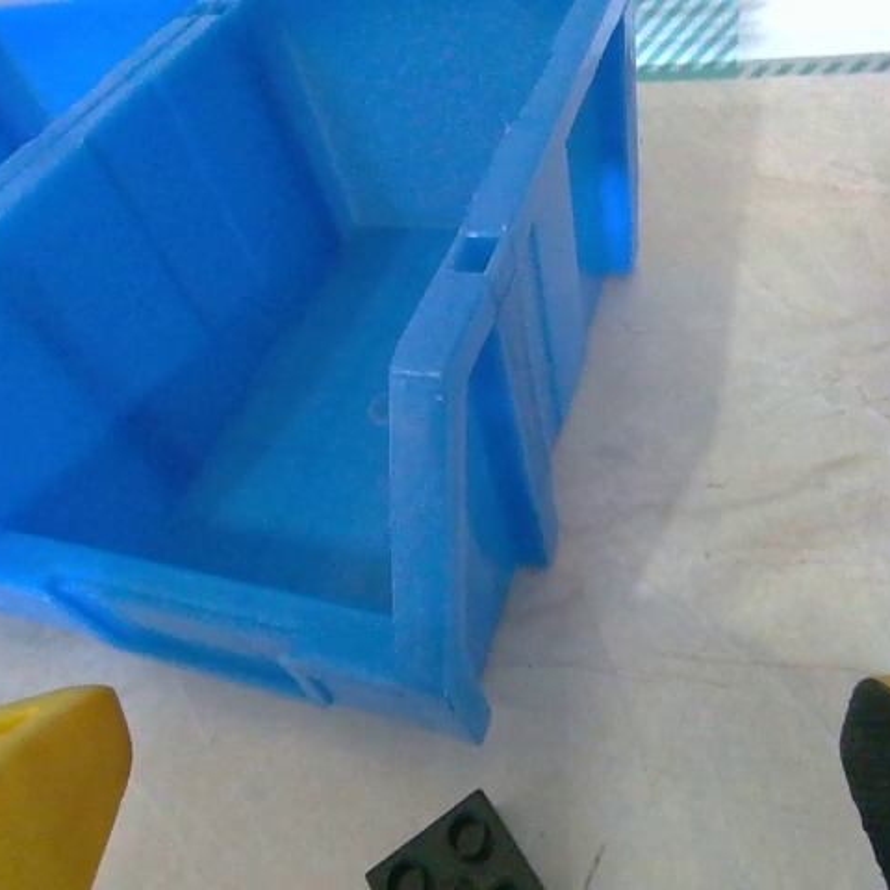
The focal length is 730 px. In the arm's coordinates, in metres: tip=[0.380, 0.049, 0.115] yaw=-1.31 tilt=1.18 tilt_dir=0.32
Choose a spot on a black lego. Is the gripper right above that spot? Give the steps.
Black lego: at (462, 850)
Going straight down, the gripper lands at: (558, 883)
Gap right in the image ≈ -0.021 m
Gap up in the image ≈ 0.004 m
Image right, in the arm's axes = (cos(yaw), sin(yaw)) = (cos(-1.31), sin(-1.31)) = (0.258, -0.966)
Image up, in the arm's axes = (-sin(yaw), cos(yaw)) = (0.966, 0.258)
Move = gap right × image right + gap up × image up = -0.021 × (0.258, -0.966) + 0.004 × (0.966, 0.258) = (-0.002, 0.021) m
New position = tip + move = (0.380, 0.049) + (-0.002, 0.021) = (0.378, 0.070) m
Distance to move = √((-0.002)² + 0.021²) = 0.021 m
Lined up (within 0.02 m)? 0.021 ≥ 0.02, so no
